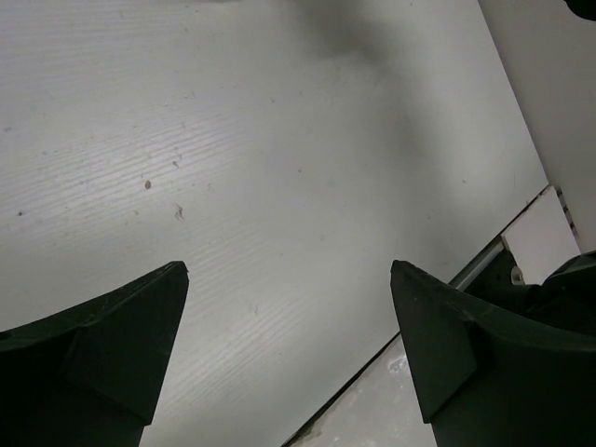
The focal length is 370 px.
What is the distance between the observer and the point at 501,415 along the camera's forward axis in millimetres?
68

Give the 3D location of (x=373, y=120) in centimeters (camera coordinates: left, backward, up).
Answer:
(-7.5, -37.3, 11.1)

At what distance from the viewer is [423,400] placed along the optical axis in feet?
0.361

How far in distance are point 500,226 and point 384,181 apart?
213 mm

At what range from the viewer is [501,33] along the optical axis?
548 millimetres

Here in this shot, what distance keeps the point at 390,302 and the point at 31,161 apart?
297 mm

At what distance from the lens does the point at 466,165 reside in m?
0.454

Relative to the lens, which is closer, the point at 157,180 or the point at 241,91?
the point at 157,180

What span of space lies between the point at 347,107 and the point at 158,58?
17.6cm

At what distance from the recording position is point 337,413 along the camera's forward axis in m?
0.291

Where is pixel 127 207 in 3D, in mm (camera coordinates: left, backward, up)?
(111, -232, 14)

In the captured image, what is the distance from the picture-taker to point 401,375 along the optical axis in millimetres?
335

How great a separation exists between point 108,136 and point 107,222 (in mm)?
56

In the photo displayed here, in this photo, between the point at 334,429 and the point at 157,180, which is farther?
the point at 334,429

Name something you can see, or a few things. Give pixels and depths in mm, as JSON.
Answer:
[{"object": "rigid tabletop", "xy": [234, 140], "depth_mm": 281}]

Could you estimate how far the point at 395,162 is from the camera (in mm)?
381

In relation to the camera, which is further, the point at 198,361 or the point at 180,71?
the point at 180,71

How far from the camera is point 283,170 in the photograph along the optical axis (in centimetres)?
30.2
